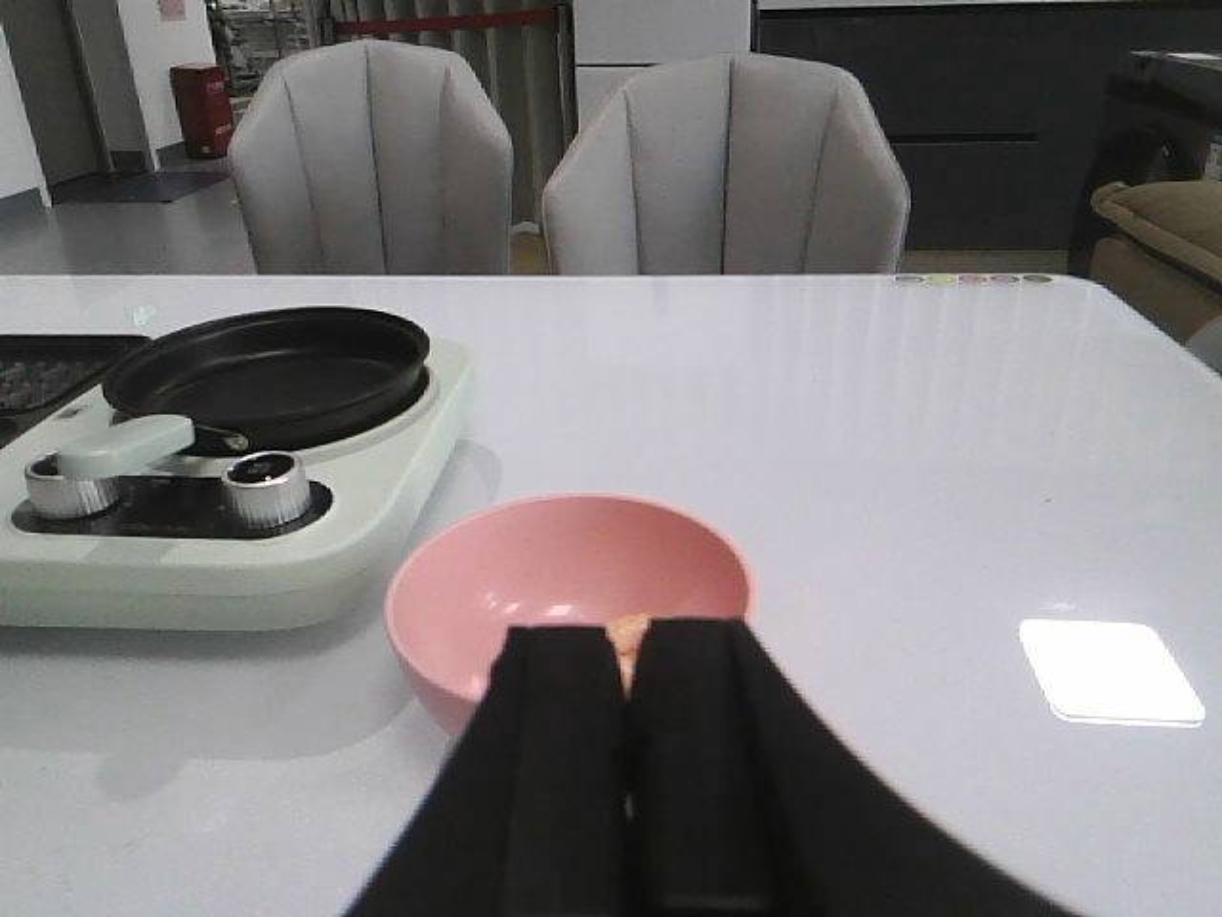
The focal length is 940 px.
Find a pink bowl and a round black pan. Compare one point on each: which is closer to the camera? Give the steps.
Pink bowl: pixel (569, 558), depth ≈ 39.2 cm
Round black pan: pixel (316, 373), depth ≈ 54.2 cm
Depths: 39.2 < 54.2
Answer: pink bowl
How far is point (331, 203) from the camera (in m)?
1.73
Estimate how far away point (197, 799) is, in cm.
33.2
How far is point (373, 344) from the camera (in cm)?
55.8
